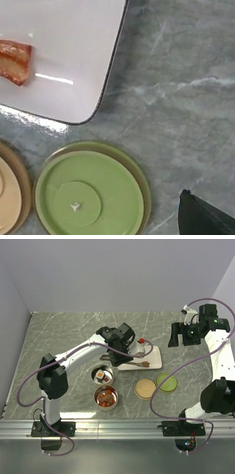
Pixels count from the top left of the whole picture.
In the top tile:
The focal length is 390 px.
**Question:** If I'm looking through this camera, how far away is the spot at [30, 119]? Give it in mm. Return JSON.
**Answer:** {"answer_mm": 368}

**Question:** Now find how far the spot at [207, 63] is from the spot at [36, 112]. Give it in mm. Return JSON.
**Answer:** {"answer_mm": 148}

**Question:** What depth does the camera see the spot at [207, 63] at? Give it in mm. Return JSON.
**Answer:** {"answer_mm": 330}

